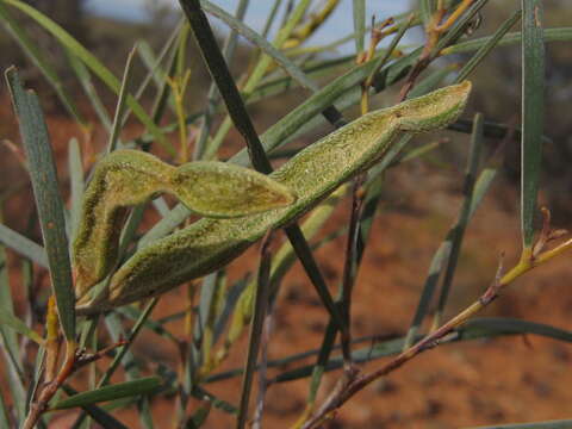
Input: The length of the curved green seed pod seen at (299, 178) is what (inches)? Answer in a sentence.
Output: Judging from the image, the curved green seed pod seen at (299, 178) is about 2.2 in long.
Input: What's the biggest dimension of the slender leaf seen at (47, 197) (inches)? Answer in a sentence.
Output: The estimated length of the slender leaf seen at (47, 197) is 1.4 in.
